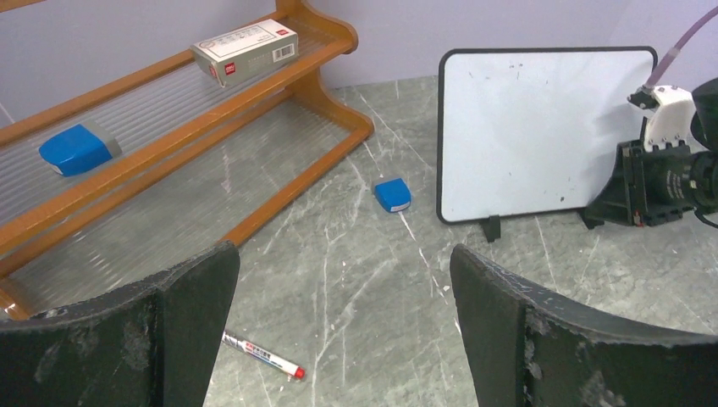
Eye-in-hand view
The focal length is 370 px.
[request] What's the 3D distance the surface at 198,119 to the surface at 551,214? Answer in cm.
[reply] 48.3 cm
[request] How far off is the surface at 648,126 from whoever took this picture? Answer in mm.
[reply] 400 mm
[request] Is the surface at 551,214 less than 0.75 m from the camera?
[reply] yes
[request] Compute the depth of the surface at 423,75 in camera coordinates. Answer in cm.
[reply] 75.7 cm
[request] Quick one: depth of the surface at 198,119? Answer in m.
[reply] 0.382 m
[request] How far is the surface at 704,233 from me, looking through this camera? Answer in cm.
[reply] 52.0 cm
